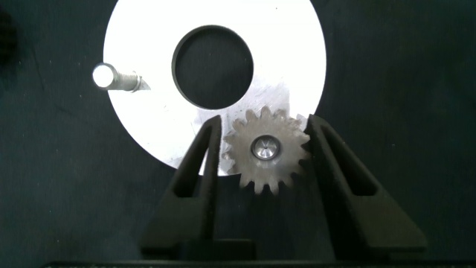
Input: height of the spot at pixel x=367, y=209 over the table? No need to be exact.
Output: about 9 centimeters
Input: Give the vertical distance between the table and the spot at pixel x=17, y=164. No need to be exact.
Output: about 0 centimeters
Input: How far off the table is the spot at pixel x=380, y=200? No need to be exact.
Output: about 9 centimeters
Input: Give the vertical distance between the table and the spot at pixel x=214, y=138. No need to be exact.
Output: about 6 centimeters
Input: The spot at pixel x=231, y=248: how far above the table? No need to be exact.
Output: about 11 centimeters
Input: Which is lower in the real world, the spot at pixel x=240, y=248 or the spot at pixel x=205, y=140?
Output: the spot at pixel x=205, y=140
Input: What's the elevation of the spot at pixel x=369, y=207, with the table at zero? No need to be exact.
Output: about 9 centimeters
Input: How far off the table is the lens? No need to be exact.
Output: about 16 centimeters
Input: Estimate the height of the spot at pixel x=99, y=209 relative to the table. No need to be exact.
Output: about 0 centimeters
